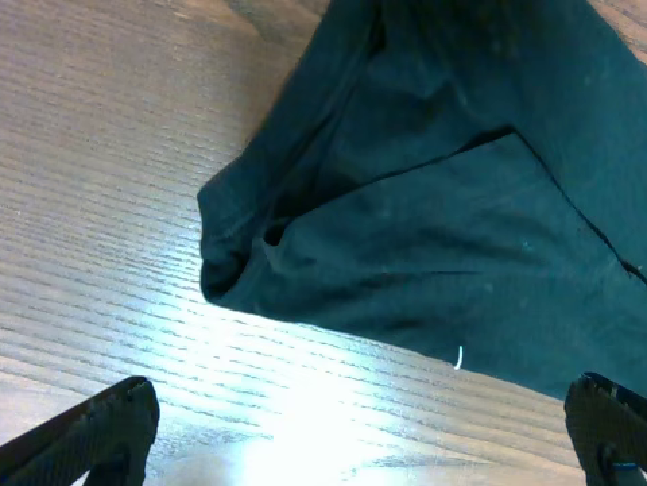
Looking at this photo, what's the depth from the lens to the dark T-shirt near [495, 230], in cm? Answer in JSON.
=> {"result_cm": 20.9}
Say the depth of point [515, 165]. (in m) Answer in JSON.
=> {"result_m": 0.202}
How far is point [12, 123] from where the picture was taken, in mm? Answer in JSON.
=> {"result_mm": 192}
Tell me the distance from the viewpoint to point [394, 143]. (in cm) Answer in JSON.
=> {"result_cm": 19.8}
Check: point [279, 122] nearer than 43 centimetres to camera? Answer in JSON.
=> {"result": true}
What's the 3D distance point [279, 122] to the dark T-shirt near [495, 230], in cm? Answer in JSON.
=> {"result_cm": 11.4}
